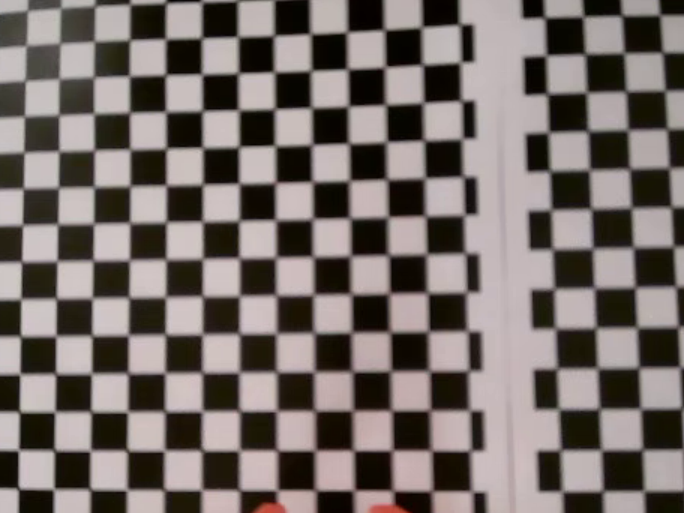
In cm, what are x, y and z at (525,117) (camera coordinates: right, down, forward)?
(3.2, -2.4, 9.0)

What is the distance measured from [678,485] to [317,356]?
63mm

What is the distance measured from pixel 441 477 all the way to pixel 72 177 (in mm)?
83

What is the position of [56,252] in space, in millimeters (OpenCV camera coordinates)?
(-51, -1, 93)

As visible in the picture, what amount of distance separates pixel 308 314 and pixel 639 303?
0.183 ft

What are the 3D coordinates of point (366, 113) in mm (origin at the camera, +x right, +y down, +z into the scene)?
(4, -25, 92)

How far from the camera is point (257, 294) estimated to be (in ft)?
0.298

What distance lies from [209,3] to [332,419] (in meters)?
0.077

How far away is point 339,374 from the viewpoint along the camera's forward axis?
89mm

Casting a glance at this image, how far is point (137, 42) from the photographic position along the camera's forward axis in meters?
0.095

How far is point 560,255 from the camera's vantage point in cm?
8.8

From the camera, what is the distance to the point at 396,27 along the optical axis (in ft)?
0.304

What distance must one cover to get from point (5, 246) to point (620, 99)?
111 mm

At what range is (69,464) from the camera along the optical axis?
0.296 ft

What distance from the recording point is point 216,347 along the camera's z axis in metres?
0.090

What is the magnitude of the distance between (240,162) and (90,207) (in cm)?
2.8

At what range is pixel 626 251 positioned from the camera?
0.287ft

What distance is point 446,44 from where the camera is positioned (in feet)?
0.302
